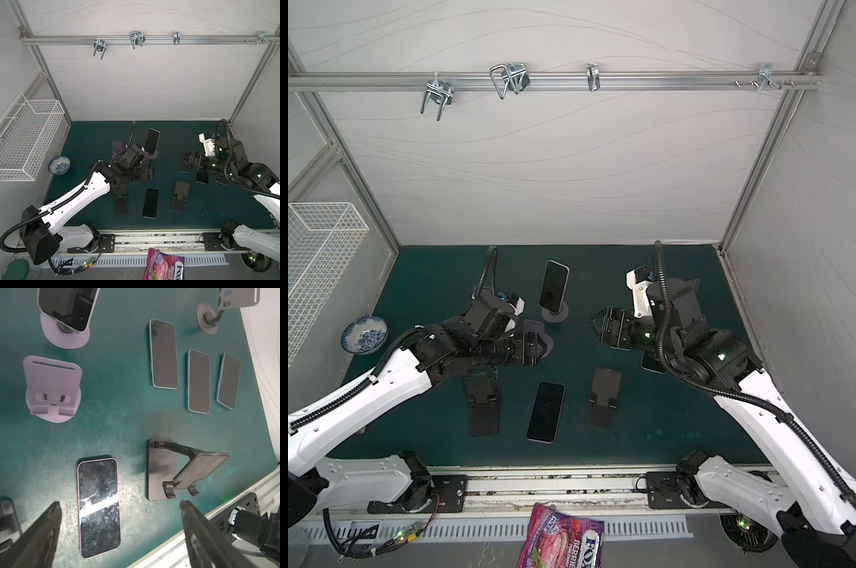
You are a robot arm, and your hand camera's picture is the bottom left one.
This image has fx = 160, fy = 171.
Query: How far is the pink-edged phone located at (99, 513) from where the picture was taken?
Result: ~274 millimeters
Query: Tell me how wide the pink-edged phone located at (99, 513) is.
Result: ~72 millimeters
